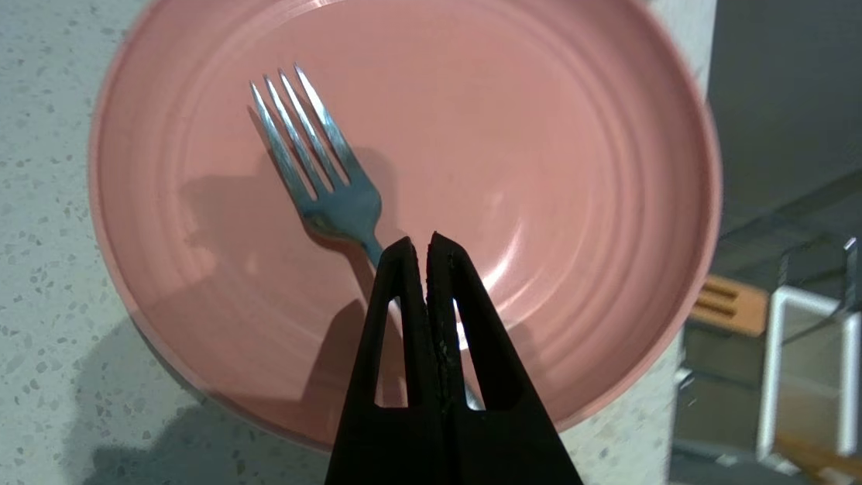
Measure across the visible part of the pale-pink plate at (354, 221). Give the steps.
Actual size ~ 19.2 cm
Edge pixels: (94, 221), (717, 221)
Size in the image = 717 - 94 = 623 px
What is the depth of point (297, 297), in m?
0.168
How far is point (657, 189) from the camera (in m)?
0.173
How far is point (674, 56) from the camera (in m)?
0.174
